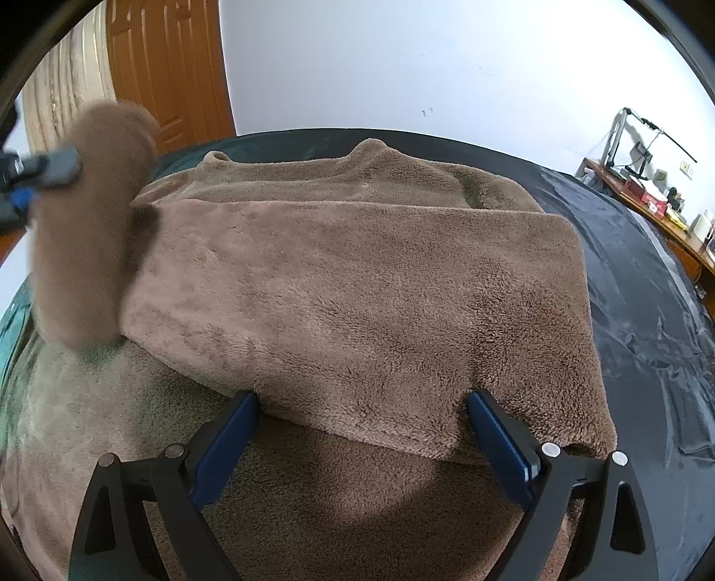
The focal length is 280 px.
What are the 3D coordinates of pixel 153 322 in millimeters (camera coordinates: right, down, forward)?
(-128, 5, 136)

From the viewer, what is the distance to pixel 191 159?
36.2 centimetres

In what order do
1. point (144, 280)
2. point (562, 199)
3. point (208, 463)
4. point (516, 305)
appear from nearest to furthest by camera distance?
point (208, 463) → point (516, 305) → point (144, 280) → point (562, 199)

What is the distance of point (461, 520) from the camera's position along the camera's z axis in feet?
0.274

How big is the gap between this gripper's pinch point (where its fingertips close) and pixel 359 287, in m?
0.053

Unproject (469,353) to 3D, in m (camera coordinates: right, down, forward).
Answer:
(0.048, 0.017, 0.117)

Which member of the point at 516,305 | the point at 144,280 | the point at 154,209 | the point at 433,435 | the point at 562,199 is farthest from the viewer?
the point at 562,199

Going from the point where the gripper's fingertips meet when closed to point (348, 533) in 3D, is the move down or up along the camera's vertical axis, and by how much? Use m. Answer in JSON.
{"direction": "down", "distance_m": 0.048}

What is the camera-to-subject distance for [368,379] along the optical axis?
0.114 metres

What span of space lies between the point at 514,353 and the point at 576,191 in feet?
1.182

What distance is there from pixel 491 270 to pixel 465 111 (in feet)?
4.922

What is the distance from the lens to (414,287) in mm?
141

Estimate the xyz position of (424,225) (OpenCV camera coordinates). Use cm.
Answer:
(3.9, -5.5, 16.4)

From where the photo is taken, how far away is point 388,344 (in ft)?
0.401

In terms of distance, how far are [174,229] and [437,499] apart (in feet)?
0.832

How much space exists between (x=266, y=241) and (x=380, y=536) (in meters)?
0.175

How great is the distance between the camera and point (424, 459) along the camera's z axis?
101mm

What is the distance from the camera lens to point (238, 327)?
0.132 m

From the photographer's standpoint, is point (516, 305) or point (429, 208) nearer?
point (516, 305)

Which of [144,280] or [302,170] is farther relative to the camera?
[302,170]

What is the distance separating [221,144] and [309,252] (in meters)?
0.414

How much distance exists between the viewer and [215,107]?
1.263m

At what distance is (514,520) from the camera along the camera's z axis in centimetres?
7.9

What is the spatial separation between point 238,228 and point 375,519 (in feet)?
0.637

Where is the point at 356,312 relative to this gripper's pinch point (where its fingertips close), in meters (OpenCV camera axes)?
(-0.004, -0.038, 0.005)

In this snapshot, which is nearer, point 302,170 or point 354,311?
point 354,311

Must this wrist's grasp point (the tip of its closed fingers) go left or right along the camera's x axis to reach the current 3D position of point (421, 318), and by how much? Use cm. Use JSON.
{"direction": "right", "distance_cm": 2.7}
